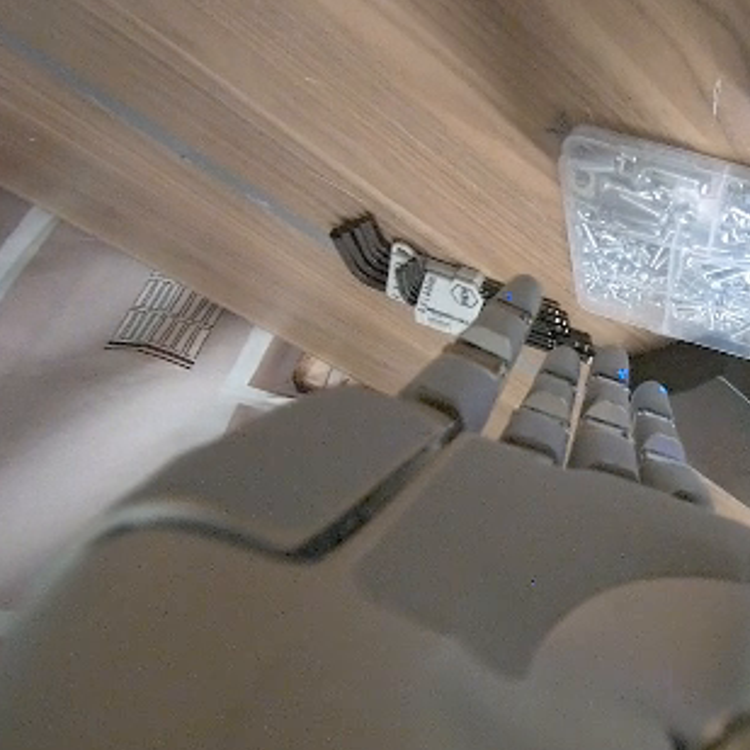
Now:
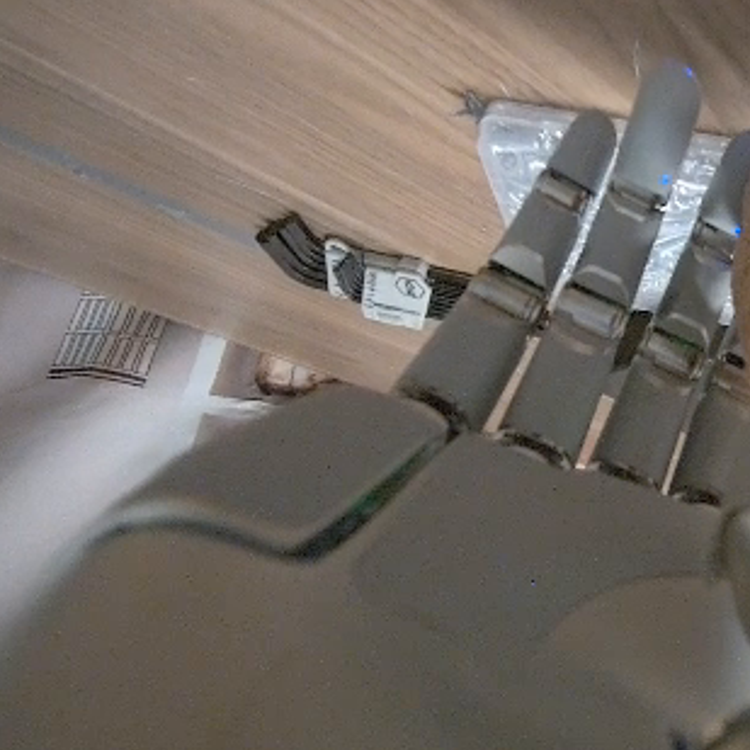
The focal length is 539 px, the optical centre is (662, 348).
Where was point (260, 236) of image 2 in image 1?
[334, 233]
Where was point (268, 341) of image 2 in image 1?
[312, 339]
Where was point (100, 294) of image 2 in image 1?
[168, 277]
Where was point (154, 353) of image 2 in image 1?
[205, 338]
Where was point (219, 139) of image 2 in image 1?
[320, 137]
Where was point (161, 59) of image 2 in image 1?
[289, 60]
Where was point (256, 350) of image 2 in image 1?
[298, 348]
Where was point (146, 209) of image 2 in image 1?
[235, 198]
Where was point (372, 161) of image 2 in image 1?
[454, 170]
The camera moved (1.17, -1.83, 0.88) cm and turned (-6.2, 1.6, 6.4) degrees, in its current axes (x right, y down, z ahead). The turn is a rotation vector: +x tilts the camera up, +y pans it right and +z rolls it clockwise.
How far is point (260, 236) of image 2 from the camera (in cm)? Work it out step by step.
In image 1: (334, 233)
Lens distortion: small, but non-square pixels can throw off triangulation
Depth by eye ~ 30.9 cm
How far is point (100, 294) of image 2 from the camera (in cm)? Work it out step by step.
In image 1: (168, 277)
Lens distortion: small
Corrected for the turn = (168, 277) rotated by (6.2, -1.6, -6.4) degrees = (123, 273)
Disparity in x = 123 - 100 = 23 px
Pixels from centre = 123 - 662 = -539 px
Depth = (focal length * move right - pixels from centre * move ahead) / disparity = (539 * 1.17 - (-539) * 0.88) / 23 = (630.63 - (-474.32)) / 23 = 1104.95 / 23 = 48.0 cm
